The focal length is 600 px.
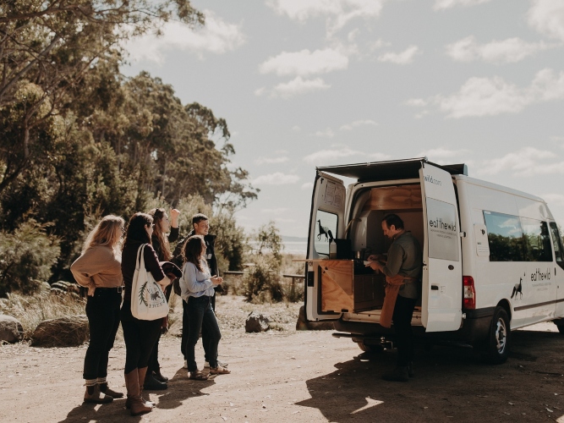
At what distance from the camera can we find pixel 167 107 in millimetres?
39082

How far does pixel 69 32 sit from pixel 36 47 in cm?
136

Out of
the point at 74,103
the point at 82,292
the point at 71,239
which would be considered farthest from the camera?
the point at 74,103

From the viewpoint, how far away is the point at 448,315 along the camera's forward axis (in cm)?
648

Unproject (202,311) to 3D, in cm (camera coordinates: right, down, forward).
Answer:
(-85, 107, 645)

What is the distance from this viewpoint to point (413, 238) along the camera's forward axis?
6.62m

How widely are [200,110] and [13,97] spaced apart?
88.7ft

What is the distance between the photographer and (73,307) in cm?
1080

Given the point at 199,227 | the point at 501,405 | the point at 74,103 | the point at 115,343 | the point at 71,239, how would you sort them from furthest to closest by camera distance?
the point at 74,103, the point at 71,239, the point at 115,343, the point at 199,227, the point at 501,405

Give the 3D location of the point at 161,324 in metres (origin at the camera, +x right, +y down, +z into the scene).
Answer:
(-1.08, 1.01, 5.44)

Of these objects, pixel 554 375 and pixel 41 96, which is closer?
pixel 554 375

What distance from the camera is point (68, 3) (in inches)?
706

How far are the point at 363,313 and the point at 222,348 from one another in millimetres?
2663

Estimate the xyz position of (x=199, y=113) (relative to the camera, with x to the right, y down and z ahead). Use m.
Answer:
(-6.57, -7.75, 47.94)

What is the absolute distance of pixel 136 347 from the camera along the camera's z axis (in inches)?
205

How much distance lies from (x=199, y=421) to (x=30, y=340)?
17.5 feet

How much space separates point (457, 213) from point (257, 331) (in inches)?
202

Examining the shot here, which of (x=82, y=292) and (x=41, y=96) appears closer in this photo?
(x=82, y=292)

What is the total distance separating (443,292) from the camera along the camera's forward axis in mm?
6429

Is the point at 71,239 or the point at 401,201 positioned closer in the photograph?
the point at 401,201

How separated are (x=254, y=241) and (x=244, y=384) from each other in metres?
17.3

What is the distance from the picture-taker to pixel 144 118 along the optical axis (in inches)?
1166

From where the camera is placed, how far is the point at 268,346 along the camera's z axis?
9196mm
